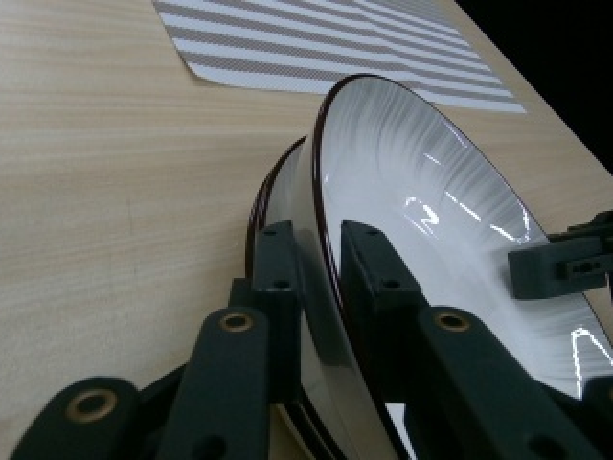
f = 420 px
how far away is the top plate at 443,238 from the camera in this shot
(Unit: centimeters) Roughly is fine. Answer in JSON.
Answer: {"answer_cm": 21}
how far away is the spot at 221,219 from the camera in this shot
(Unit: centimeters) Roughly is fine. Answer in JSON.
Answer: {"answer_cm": 18}
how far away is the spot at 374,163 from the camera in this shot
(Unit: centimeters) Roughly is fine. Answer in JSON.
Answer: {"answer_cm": 20}
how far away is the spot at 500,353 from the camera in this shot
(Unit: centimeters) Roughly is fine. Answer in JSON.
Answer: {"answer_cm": 6}
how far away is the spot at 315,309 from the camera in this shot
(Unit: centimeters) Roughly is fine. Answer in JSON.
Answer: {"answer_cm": 9}
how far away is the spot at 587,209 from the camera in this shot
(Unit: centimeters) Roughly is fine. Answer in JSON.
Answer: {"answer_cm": 44}
